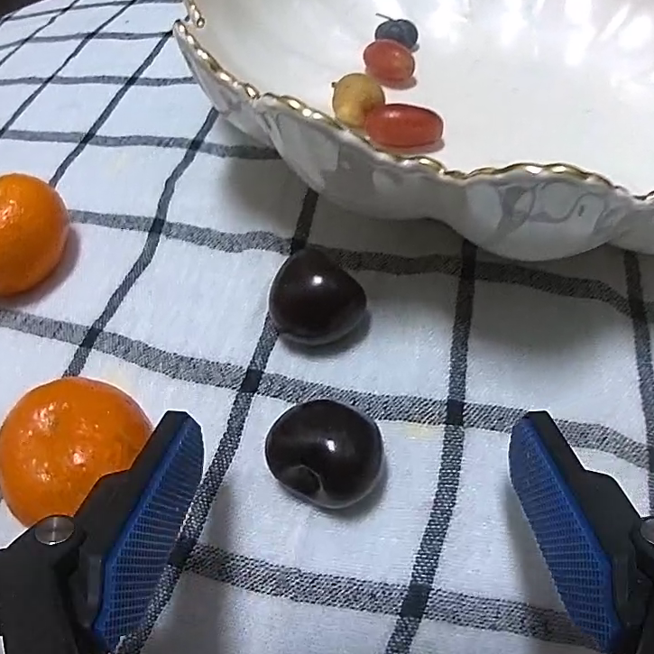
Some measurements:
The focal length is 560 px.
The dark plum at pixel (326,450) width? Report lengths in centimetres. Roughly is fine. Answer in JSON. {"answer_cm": 3}
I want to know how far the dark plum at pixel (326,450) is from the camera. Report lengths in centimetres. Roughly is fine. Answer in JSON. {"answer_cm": 12}
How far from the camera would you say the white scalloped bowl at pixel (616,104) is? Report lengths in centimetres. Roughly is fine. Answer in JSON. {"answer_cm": 24}
